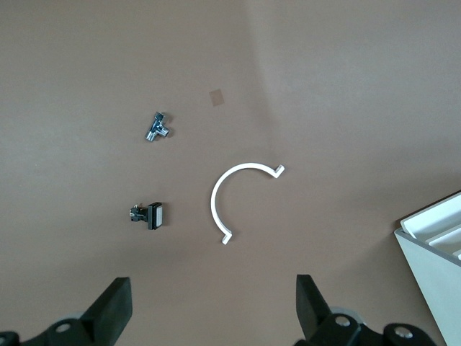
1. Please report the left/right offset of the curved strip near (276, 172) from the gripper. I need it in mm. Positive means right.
98
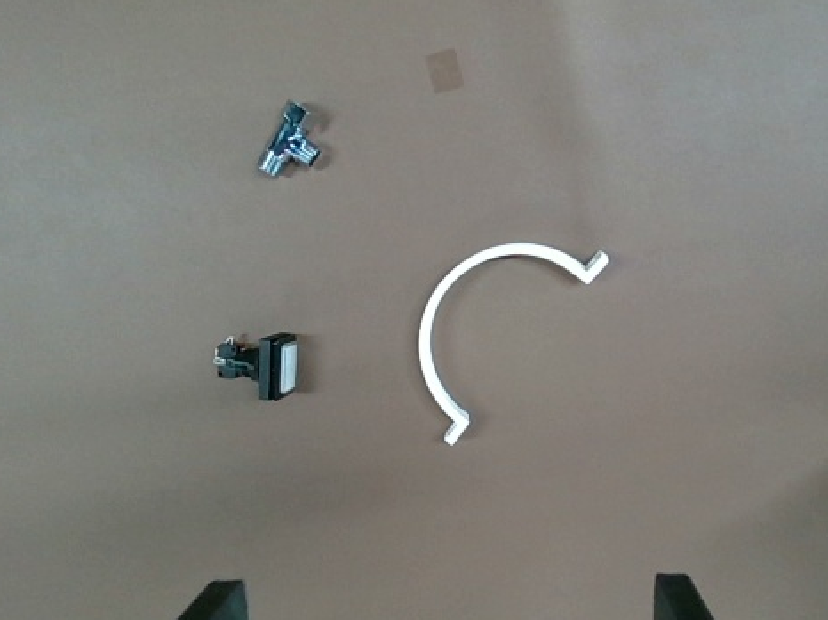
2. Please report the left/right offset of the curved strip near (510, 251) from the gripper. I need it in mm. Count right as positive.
20
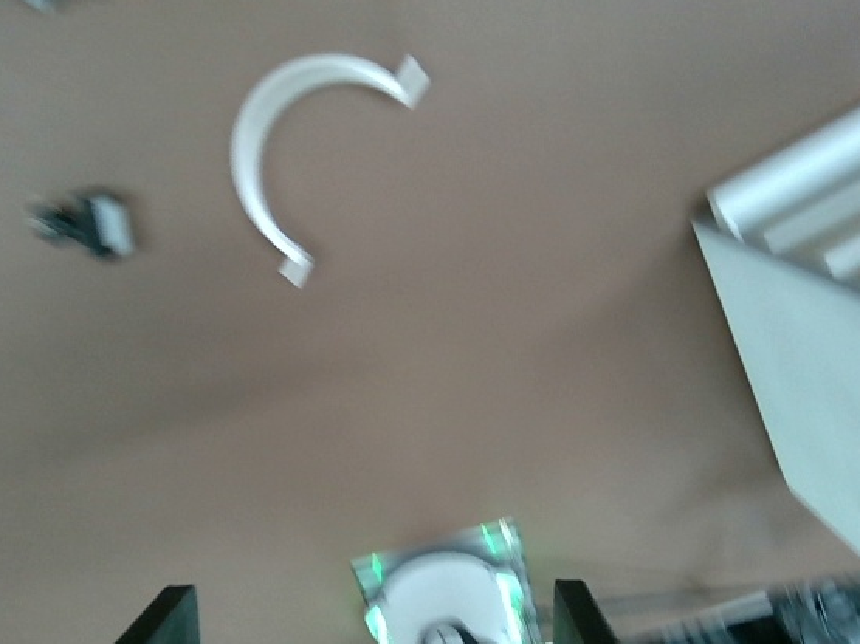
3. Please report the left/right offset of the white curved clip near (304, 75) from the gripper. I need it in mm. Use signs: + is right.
-75
